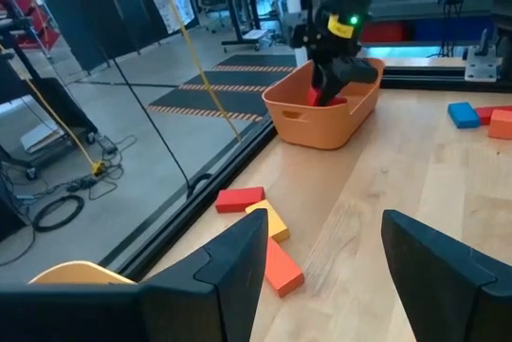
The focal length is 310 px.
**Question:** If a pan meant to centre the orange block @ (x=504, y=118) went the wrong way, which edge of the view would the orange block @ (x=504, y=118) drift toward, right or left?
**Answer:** right

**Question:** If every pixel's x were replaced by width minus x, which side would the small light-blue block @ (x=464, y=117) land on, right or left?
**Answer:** left

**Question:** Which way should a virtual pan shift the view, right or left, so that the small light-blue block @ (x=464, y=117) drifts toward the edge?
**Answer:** left

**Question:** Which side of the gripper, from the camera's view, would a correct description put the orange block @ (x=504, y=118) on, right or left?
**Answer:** right

